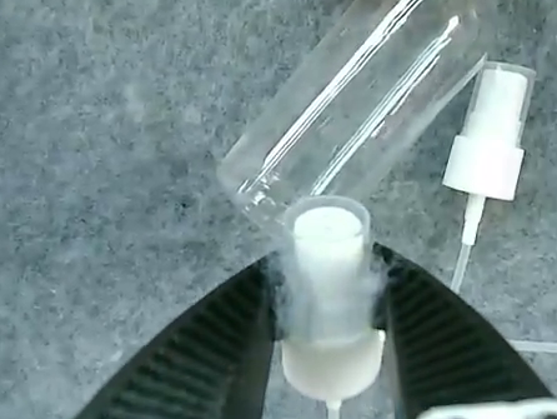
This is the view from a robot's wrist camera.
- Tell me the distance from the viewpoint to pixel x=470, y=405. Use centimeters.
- Roughly 8.2 centimeters.
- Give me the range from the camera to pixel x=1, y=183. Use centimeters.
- Maybe 22.2 centimeters.
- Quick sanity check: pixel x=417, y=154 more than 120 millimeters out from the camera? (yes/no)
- Yes
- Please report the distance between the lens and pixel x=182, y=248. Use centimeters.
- Depth: 21.1 centimeters.
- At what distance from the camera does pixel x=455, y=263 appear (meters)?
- Looks like 0.192 meters.
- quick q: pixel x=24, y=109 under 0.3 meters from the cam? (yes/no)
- Yes
